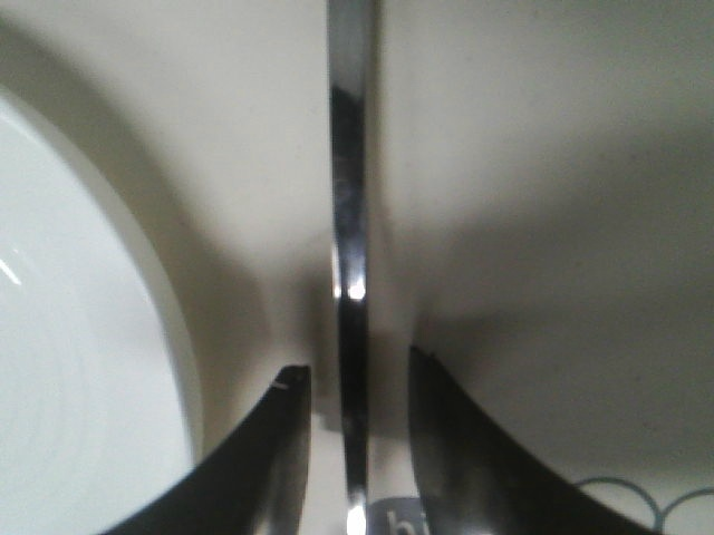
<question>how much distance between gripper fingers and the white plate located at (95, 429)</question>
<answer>79 mm</answer>
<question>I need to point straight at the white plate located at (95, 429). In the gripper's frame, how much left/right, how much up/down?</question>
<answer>72 mm left, 24 mm down</answer>
